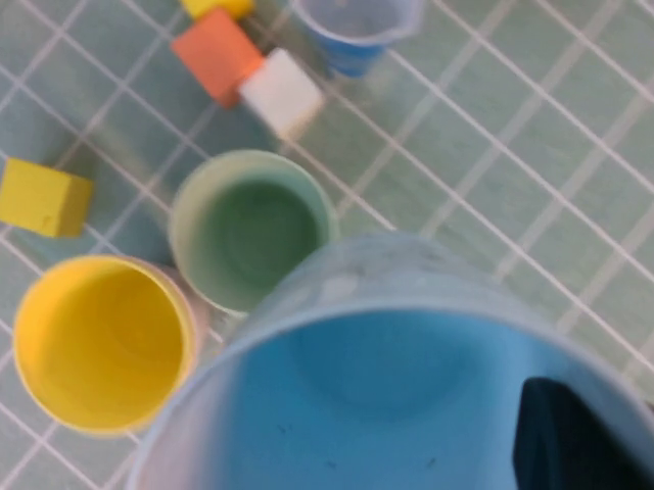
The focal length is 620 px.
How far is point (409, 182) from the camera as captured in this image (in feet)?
1.226

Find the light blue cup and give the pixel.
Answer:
(387, 388)

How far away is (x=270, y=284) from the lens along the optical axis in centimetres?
37.2

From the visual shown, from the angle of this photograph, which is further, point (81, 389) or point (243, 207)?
point (243, 207)

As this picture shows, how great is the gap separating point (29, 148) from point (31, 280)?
0.079 m

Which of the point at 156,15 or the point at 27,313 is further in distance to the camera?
the point at 156,15

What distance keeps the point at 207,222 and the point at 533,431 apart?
0.266 meters

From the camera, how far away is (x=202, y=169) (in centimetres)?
30.3

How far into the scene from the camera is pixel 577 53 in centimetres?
37.3

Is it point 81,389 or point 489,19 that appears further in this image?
point 489,19

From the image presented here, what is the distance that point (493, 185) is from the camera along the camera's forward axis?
0.374 m

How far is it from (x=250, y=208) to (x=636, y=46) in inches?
9.87

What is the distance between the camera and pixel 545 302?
376 mm

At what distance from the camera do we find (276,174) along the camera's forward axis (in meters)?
0.340

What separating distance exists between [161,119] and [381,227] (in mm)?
147

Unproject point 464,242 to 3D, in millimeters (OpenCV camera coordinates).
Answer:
(88, -6, 375)

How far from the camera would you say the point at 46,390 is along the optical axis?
0.282m

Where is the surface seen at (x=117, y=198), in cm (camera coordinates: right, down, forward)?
(-12.2, -3.3, 37.5)
